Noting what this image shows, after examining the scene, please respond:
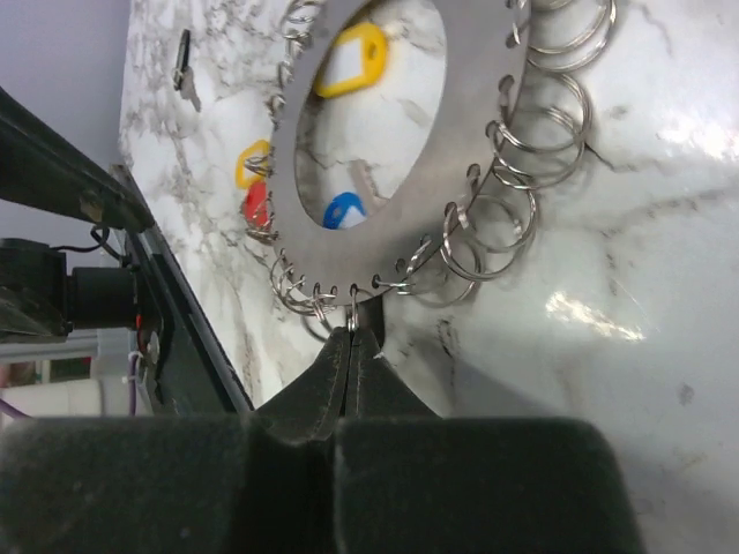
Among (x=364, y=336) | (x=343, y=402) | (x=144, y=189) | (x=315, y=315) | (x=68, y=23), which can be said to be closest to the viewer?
(x=343, y=402)

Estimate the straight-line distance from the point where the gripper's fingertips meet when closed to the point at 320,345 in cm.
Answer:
6.2

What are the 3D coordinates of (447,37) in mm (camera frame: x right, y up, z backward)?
(22, 72, -134)

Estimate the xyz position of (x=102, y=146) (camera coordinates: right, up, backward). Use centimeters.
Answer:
(-38.3, 18.9, -63.6)

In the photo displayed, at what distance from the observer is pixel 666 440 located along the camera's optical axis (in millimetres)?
97

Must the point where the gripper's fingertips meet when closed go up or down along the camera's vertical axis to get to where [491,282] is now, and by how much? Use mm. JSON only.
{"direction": "up", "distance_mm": 19}

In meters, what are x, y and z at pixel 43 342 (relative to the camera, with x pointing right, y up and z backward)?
(-0.297, -0.057, -0.405)

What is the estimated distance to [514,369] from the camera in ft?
0.417

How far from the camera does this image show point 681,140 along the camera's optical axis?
95mm

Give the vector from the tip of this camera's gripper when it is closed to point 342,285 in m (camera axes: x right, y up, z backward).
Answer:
(-0.005, 0.017, -0.010)

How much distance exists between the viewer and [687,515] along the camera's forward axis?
0.308 ft

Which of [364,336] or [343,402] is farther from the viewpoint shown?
[364,336]

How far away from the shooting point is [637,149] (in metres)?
0.101

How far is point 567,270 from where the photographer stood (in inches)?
4.51

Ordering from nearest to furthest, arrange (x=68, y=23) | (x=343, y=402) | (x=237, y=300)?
(x=343, y=402), (x=237, y=300), (x=68, y=23)

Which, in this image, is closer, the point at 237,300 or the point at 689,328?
the point at 689,328

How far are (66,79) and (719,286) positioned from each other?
2.369 feet

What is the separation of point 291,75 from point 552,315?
0.540 ft

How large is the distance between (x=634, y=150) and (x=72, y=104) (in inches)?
27.67

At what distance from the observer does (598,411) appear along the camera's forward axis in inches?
4.27

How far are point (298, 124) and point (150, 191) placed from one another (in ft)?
1.062

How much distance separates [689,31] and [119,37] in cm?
68.2

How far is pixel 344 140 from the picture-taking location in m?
0.192

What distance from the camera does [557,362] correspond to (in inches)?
4.60

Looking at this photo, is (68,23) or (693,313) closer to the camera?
(693,313)

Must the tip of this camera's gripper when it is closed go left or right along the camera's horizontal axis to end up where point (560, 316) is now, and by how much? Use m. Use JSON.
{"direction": "right", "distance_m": 0.054}
